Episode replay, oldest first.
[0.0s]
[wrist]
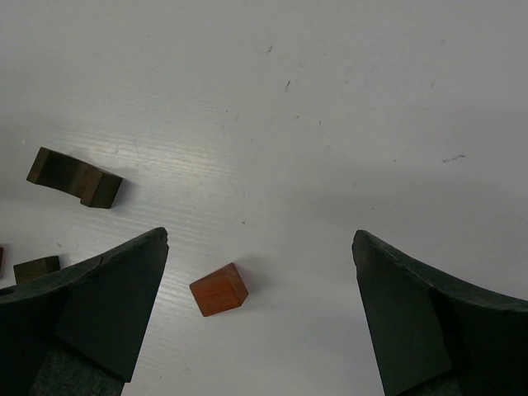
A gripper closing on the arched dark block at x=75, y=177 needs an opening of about 3 cm.
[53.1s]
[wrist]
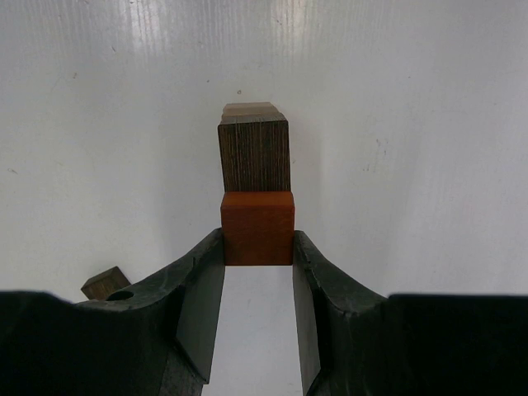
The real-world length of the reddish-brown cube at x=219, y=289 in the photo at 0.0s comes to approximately 4 cm.
